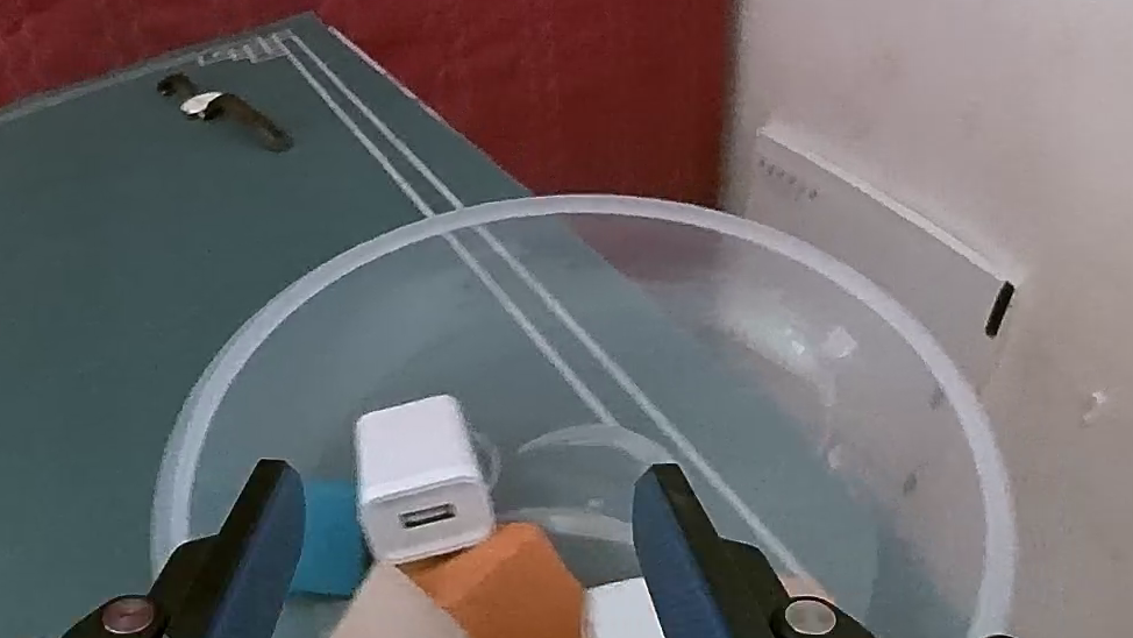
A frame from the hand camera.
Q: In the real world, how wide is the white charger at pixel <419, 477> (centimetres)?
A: 3cm
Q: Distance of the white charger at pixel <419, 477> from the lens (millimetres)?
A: 167mm
